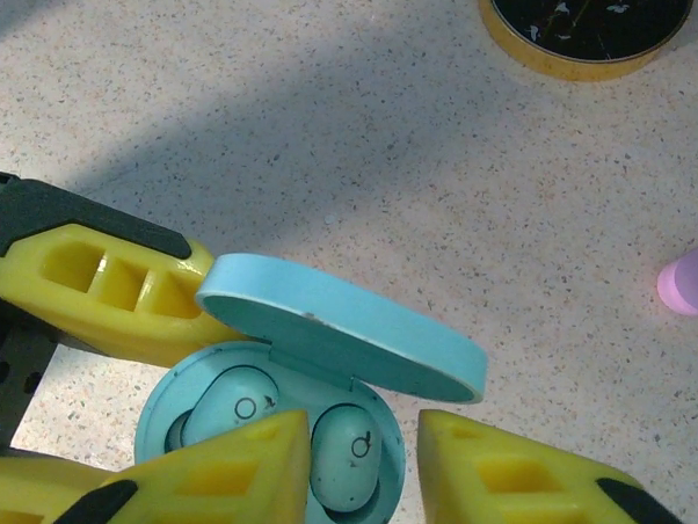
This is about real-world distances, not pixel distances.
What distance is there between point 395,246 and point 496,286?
0.07 metres

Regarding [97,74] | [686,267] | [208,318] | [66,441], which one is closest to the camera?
[208,318]

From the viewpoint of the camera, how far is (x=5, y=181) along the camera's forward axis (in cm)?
9.9

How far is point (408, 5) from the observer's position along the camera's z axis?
368mm

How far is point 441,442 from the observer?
0.243 ft

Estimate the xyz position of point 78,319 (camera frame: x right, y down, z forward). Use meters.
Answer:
(-0.056, 0.012, 0.094)

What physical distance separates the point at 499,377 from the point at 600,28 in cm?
26.4

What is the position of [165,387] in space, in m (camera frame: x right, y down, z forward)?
(-0.037, 0.025, 0.090)

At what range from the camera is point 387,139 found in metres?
0.34

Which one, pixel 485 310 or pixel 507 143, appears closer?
pixel 485 310

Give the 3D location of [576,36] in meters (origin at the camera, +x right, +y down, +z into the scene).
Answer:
(0.167, -0.165, 0.328)

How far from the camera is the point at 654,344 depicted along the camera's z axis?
291 millimetres

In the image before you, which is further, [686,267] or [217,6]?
[217,6]

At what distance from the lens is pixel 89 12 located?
0.39m

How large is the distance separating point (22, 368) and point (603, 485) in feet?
0.47

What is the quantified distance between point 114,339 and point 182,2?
0.38 meters

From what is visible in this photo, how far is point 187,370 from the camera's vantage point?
3.63 inches

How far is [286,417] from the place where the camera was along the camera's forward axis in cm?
8.5

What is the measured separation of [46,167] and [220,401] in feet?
1.15

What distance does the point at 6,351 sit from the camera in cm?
12.1

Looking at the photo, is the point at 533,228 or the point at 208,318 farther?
the point at 533,228

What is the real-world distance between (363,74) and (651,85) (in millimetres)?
218

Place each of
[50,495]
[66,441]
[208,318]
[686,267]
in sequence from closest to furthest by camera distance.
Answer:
[50,495] → [208,318] → [686,267] → [66,441]
